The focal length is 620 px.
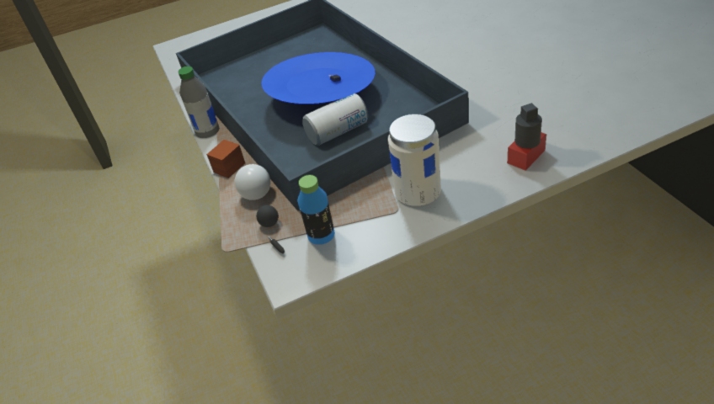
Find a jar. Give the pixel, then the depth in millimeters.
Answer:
[415, 160], 1036 millimeters

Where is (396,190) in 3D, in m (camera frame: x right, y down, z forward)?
(0.070, -0.020, 1.116)

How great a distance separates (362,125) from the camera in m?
1.303

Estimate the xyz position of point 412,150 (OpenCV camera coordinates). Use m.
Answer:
(0.092, -0.085, 1.025)

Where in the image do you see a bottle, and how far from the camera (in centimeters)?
[197,103], 129.2 centimeters

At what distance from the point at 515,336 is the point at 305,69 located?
92.4 cm

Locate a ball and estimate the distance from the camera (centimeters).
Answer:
(267, 215), 109.6 centimeters

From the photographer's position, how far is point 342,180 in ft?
3.814

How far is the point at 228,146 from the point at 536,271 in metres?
1.068

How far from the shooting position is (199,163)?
2.483 m

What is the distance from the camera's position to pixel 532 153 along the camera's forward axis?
1.136m

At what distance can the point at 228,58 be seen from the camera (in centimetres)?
156.7

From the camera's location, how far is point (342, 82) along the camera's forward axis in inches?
53.45

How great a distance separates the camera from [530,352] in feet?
5.517

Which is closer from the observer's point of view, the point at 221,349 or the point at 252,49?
the point at 252,49

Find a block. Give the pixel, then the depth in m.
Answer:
(226,158), 1.216 m

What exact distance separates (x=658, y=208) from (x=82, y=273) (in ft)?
6.268

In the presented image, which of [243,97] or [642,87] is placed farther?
[243,97]

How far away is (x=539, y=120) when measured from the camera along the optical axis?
43.32 inches

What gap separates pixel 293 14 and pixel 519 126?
75.2 cm
